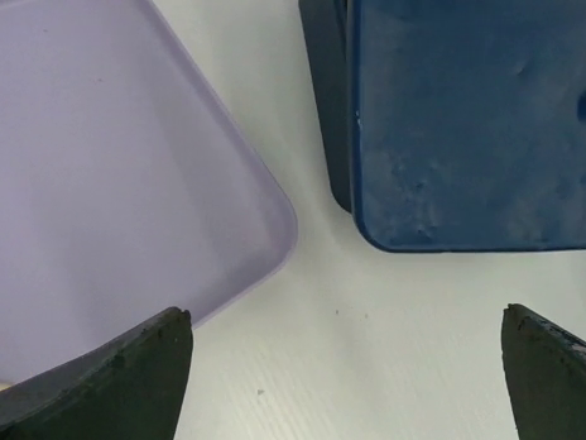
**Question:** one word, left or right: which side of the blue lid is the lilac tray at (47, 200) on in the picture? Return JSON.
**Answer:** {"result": "left"}

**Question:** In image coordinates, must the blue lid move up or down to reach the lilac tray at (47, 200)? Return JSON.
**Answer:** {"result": "down"}

